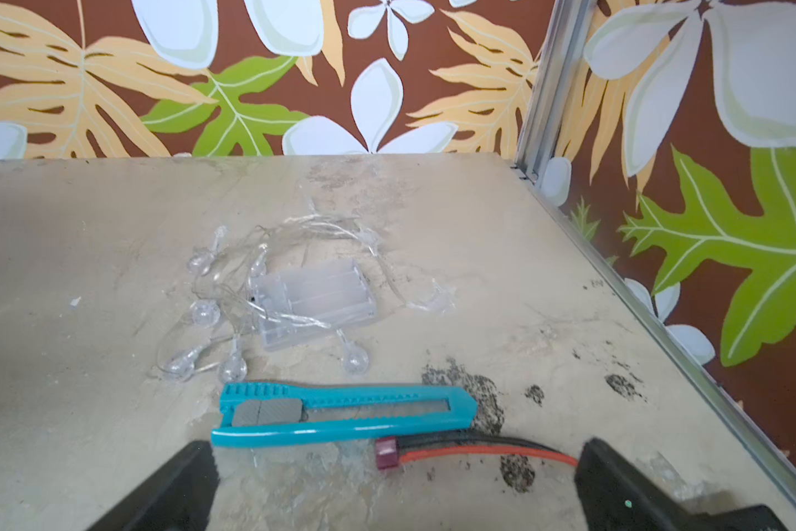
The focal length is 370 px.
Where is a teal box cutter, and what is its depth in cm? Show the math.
Location: (261, 409)
Endpoints: (222, 414), (475, 414)
Size in the image = 475 - 222 = 253 px
True size ≈ 13.8 cm
Depth = focal length * true size / size in the image = 370 * 13.8 / 253 = 20.2 cm
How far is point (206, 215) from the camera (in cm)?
35.5
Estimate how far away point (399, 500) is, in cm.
18.3
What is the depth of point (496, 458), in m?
0.200
